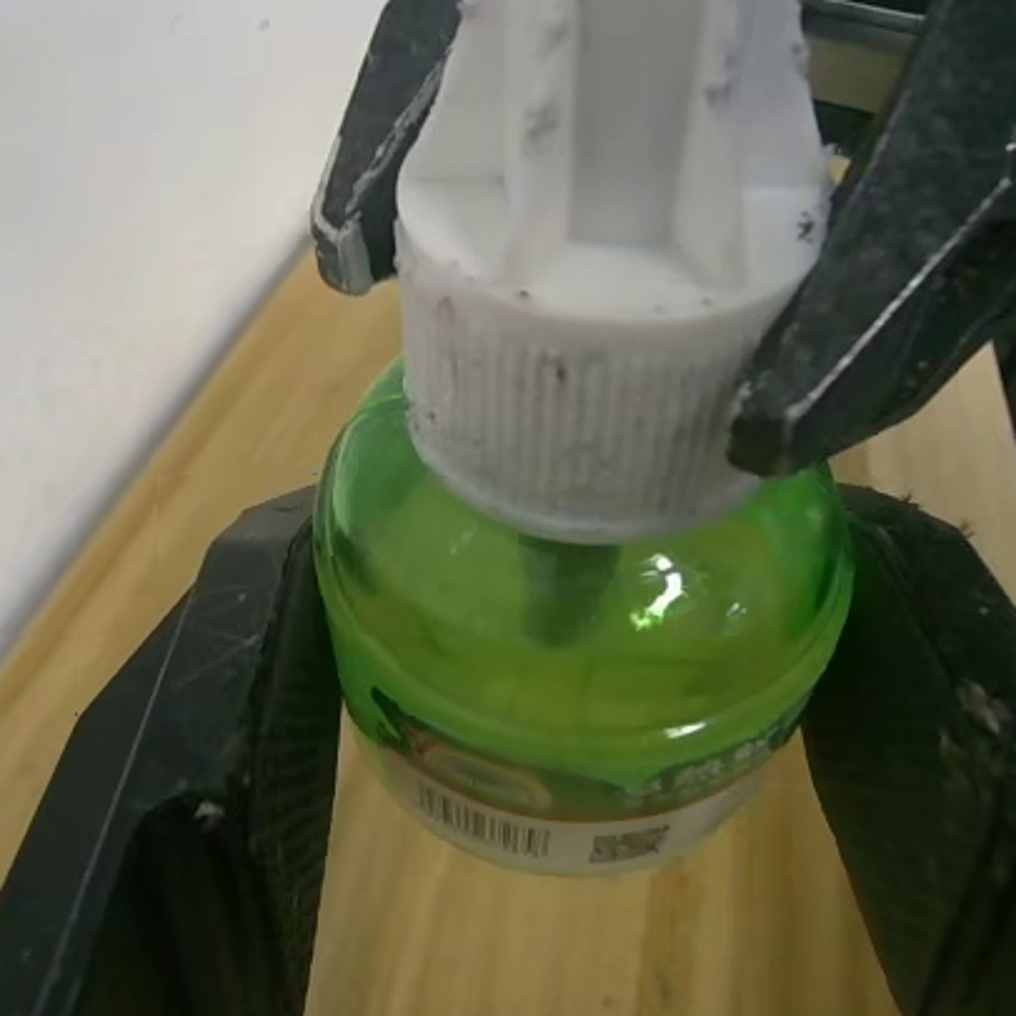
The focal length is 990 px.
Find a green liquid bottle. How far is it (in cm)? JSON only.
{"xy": [569, 704], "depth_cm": 6.4}
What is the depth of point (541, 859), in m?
0.075
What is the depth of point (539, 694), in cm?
6.4
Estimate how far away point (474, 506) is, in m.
0.063
